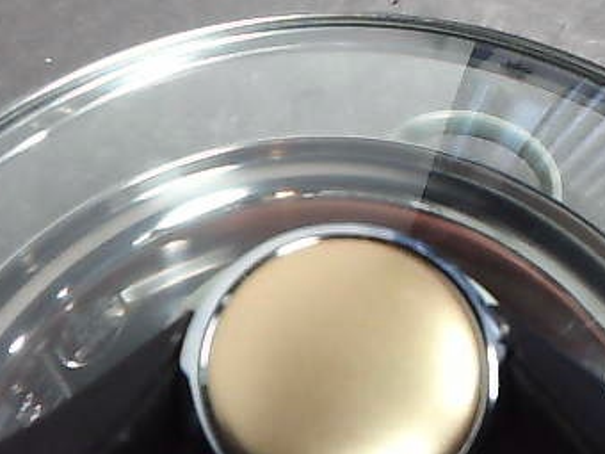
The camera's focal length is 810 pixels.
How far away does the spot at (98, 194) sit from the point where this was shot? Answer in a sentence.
The distance between the lens and the spot at (98, 194) is 188 millimetres.

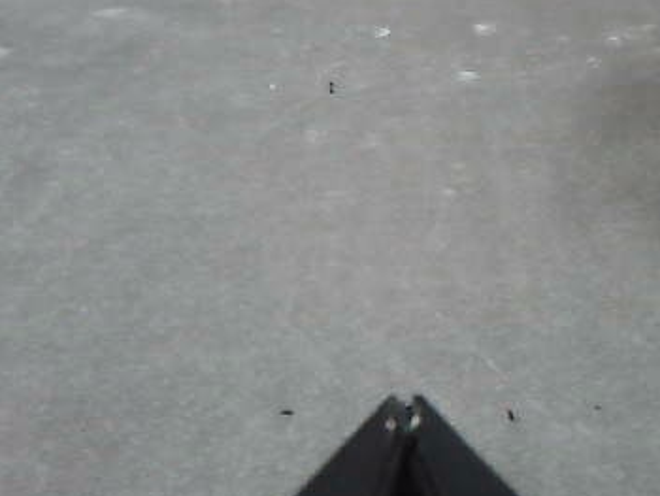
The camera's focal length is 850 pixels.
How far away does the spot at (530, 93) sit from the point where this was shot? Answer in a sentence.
The distance between the lens and the spot at (530, 93) is 455 millimetres.

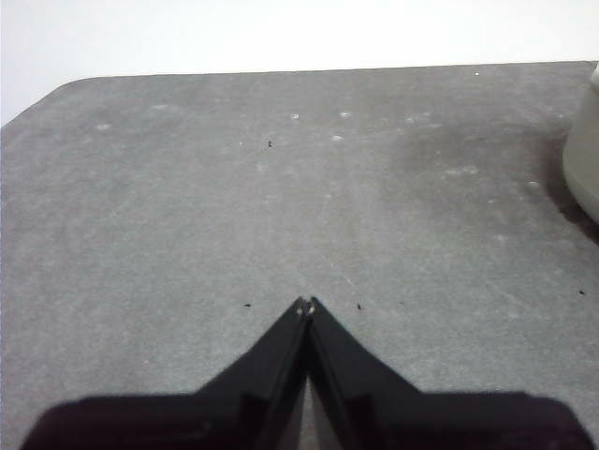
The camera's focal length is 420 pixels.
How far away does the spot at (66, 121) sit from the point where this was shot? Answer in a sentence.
The distance between the lens and the spot at (66, 121) is 549 millimetres.

